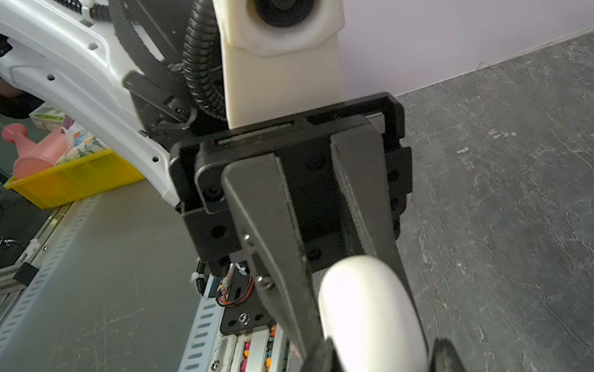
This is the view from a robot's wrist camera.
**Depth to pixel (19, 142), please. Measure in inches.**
It's about 36.5 inches away.

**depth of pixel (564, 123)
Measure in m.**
Its depth is about 0.414 metres.

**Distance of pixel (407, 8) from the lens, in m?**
I'd say 0.558 metres.

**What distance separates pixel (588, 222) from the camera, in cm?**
Depth: 33.2 centimetres.

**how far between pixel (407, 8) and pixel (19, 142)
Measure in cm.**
Looks like 84.1 centimetres.

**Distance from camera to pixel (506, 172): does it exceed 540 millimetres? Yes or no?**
No

